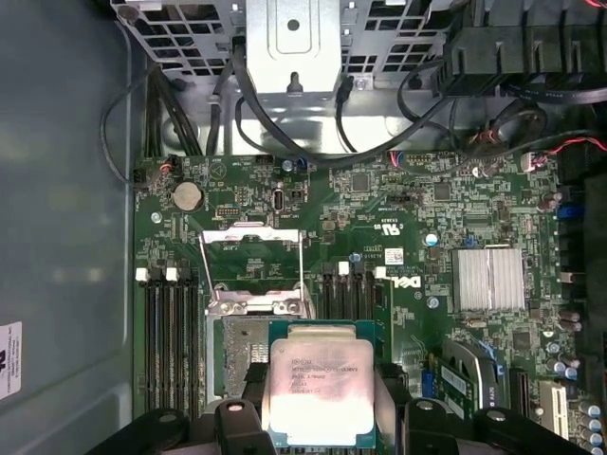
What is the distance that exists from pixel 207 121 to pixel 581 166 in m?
0.265

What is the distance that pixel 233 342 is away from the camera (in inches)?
10.23

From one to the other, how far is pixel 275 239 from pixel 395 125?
12.8 centimetres

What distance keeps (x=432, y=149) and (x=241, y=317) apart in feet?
0.610

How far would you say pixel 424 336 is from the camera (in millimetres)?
261

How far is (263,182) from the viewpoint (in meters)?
0.270

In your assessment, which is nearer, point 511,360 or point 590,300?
point 590,300

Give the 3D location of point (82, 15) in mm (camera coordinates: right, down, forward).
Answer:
(-125, -124, 213)

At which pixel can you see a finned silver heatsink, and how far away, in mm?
(488, 279), 254 mm

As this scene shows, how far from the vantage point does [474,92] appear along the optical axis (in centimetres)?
21.9

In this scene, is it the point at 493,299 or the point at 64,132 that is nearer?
the point at 64,132

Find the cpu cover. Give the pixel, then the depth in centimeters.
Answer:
(254, 265), 26.6 centimeters

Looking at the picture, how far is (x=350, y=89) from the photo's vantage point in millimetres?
277

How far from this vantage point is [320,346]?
15.8 centimetres

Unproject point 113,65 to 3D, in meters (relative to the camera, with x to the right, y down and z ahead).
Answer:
(-0.125, -0.111, 0.248)

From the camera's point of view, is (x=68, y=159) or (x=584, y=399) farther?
(x=584, y=399)

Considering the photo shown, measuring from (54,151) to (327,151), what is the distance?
17.4cm

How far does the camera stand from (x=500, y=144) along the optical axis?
264mm

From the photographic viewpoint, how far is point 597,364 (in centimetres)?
24.4
